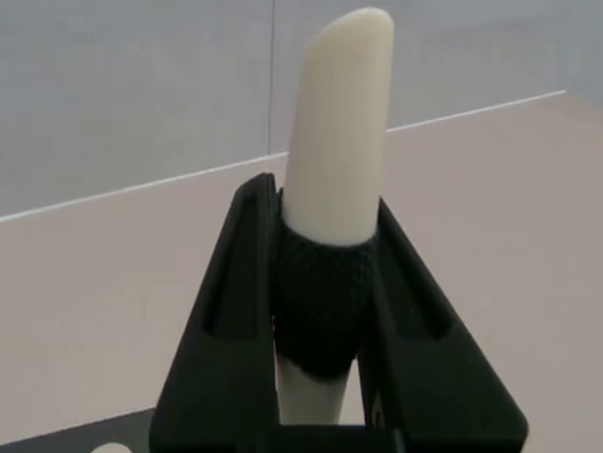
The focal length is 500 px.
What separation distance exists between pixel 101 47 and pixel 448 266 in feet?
1.481

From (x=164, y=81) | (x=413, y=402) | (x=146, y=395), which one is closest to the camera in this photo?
(x=413, y=402)

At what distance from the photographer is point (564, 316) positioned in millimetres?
531

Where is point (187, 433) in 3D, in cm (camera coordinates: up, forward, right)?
(-2.6, 6.2, -1.5)

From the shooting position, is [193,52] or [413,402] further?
[193,52]

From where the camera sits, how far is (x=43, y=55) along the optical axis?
488mm

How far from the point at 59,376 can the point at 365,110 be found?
443 mm

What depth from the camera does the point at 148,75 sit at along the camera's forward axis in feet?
1.812

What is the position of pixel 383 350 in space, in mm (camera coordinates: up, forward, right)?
(-19, 76, 12)

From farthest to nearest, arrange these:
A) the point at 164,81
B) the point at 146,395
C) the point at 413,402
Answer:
the point at 164,81, the point at 146,395, the point at 413,402

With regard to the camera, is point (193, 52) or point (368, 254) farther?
point (193, 52)

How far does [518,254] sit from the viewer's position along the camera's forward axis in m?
0.613

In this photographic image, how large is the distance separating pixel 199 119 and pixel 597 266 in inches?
20.39

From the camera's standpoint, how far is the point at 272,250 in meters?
0.090

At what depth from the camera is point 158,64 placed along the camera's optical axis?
547 mm

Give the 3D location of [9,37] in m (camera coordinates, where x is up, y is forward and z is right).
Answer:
(0.185, 0.462, -0.284)

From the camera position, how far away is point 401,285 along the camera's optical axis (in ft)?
0.294

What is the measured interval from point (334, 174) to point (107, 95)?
0.544 metres

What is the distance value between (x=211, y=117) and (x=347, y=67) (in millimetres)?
581

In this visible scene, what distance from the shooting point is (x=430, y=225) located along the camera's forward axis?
0.621 metres

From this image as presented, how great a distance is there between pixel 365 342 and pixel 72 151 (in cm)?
58.2

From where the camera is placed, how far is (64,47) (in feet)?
1.612

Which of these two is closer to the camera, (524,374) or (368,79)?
(368,79)
